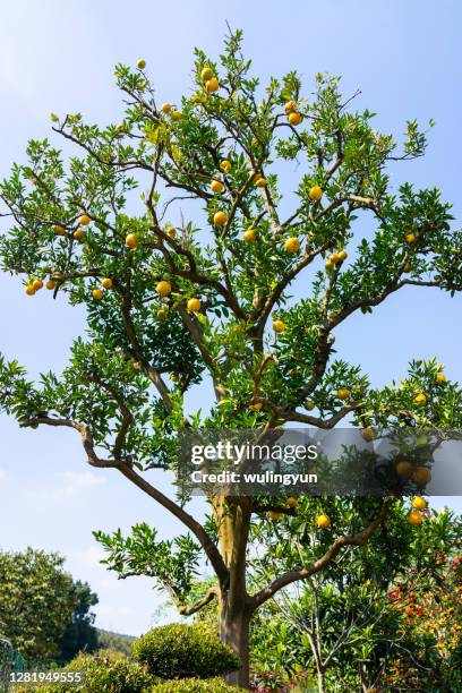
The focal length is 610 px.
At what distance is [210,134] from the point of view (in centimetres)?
882

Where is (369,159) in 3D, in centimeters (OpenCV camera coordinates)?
(188, -255, 829)

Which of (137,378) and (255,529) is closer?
(137,378)

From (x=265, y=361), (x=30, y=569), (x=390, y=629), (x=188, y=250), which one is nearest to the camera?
(x=265, y=361)

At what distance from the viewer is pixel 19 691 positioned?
233 inches

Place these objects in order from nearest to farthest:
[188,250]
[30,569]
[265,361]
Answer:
[265,361] → [188,250] → [30,569]

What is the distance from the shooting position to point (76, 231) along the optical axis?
908cm

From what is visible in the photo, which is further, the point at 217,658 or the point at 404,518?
the point at 404,518

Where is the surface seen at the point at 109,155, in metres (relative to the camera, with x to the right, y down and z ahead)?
(-1.84, -2.89, 9.23)

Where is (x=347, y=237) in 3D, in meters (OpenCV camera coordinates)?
(1.56, -1.46, 8.18)

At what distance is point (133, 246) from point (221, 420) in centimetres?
243

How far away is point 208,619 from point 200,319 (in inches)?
389

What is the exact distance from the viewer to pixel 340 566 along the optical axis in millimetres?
9438

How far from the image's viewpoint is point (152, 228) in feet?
23.6

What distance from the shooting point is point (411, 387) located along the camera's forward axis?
753 centimetres

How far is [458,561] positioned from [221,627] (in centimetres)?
445

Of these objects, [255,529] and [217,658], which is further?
[255,529]

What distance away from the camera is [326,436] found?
806cm

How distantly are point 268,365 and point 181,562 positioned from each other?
3.39 m

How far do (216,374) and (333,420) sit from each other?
200 centimetres

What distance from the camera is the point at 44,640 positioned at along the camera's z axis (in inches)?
1131

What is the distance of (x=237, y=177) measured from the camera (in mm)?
8297

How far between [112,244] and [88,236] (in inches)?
14.3
